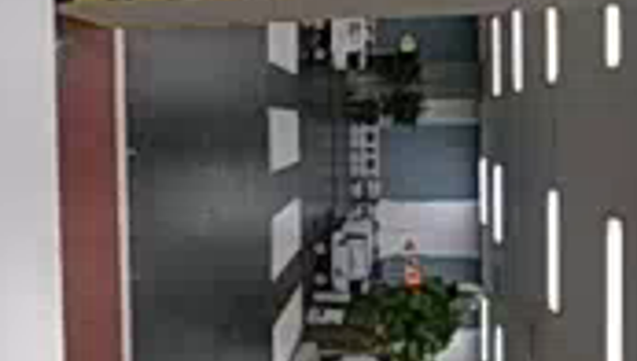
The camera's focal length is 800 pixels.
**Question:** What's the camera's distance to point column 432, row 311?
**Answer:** About 7.9 metres.

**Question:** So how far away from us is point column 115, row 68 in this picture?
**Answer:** About 3.0 metres.

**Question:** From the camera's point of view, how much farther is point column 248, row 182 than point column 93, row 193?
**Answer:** About 3.0 metres.

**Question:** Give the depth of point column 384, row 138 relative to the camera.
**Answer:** About 8.0 metres.

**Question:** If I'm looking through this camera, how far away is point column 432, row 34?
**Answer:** About 7.9 metres.

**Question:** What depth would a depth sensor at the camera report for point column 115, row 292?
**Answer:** About 3.0 metres.

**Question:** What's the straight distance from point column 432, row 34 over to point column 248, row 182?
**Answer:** About 3.0 metres.

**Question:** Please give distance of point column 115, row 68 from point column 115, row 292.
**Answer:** About 0.9 metres.

